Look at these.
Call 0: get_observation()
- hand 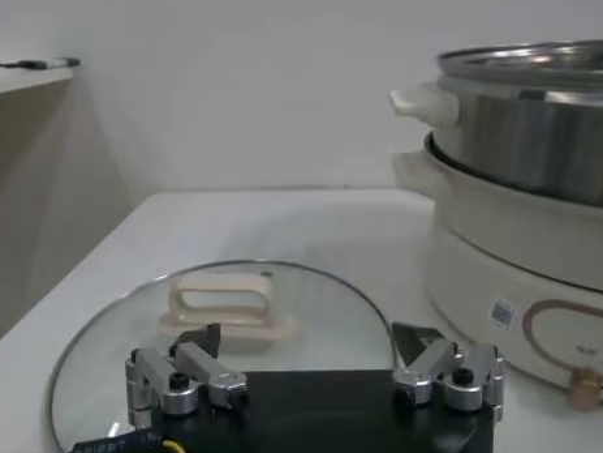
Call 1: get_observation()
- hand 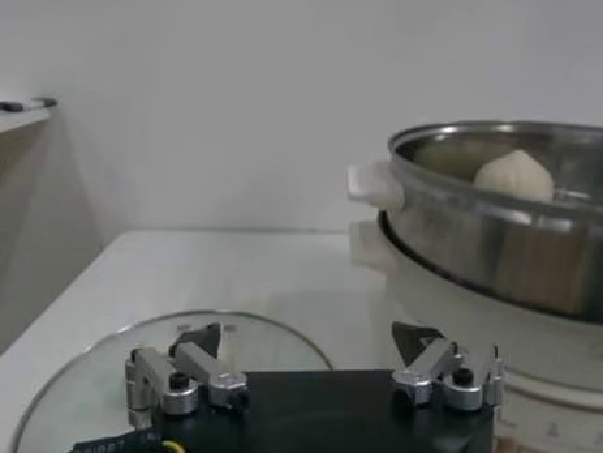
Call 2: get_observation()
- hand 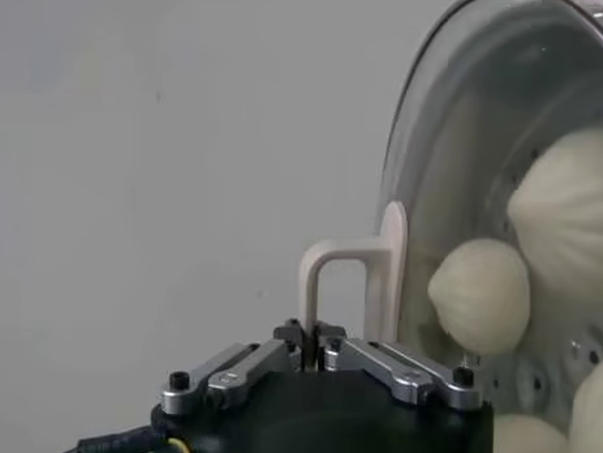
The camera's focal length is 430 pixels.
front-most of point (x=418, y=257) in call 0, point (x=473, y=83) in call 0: point (x=473, y=83) in call 0
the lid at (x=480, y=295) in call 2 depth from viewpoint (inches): 11
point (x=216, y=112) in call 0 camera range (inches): 26
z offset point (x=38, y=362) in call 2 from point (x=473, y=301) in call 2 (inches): 11
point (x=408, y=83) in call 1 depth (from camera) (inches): 25
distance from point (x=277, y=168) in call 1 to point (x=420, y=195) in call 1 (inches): 16
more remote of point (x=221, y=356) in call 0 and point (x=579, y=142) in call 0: point (x=221, y=356) in call 0
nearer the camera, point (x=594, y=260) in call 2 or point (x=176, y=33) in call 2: point (x=594, y=260) in call 2
